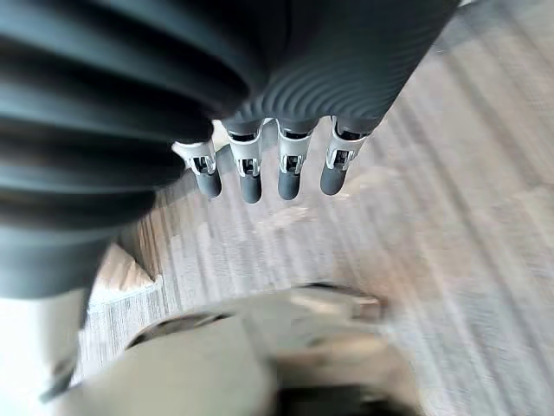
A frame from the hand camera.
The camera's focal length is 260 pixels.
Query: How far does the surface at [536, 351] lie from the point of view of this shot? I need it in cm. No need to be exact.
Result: 44 cm
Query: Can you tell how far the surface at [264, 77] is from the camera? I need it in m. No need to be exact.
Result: 0.06 m
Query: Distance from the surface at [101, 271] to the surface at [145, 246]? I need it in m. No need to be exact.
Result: 0.15 m
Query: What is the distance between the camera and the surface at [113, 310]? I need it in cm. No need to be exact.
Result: 93 cm
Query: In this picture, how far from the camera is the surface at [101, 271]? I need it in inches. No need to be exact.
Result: 34 in
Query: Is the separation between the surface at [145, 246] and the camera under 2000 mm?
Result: yes
